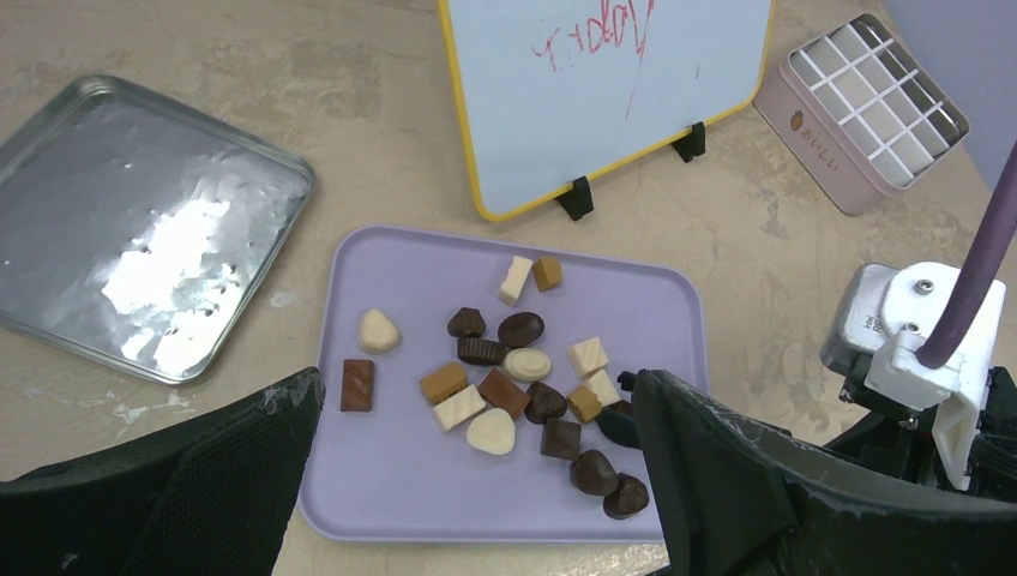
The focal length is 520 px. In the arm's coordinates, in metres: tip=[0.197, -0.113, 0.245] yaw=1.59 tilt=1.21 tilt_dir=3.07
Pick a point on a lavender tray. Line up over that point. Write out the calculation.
Lavender tray: at (401, 485)
Going straight down, the gripper lands at: (422, 446)
Gap right in the picture ≈ -0.012 m
Gap up in the picture ≈ -0.025 m
Picture right, in the arm's axes = (cos(yaw), sin(yaw)) = (cos(1.59), sin(1.59)) = (-0.019, 1.000)
Picture up, in the arm's axes = (-sin(yaw), cos(yaw)) = (-1.000, -0.019)
Move = gap right * picture right + gap up * picture up = -0.012 * (-0.019, 1.000) + (-0.025) * (-1.000, -0.019) = (0.025, -0.012) m
New position = tip + move = (0.197, -0.113) + (0.025, -0.012) = (0.222, -0.125) m
Distance to move = sqrt(0.025^2 + (-0.012)^2) = 0.028 m
Lined up to begin with (within 0.02 m)? 0.028 >= 0.02, so no
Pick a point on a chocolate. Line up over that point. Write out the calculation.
Chocolate: at (521, 329)
Going straight down, the gripper lands at: (422, 446)
Gap right in the picture ≈ 0.066 m
Gap up in the picture ≈ 0.085 m
Picture right, in the arm's axes = (cos(yaw), sin(yaw)) = (cos(1.59), sin(1.59)) = (-0.019, 1.000)
Picture up, in the arm's axes = (-sin(yaw), cos(yaw)) = (-1.000, -0.019)
Move = gap right * picture right + gap up * picture up = 0.066 * (-0.019, 1.000) + 0.085 * (-1.000, -0.019) = (-0.086, 0.064) m
New position = tip + move = (0.197, -0.113) + (-0.086, 0.064) = (0.111, -0.049) m
Distance to move = sqrt((-0.086)^2 + 0.064^2) = 0.107 m
Lined up to begin with (within 0.02 m)? 0.107 >= 0.02, so no
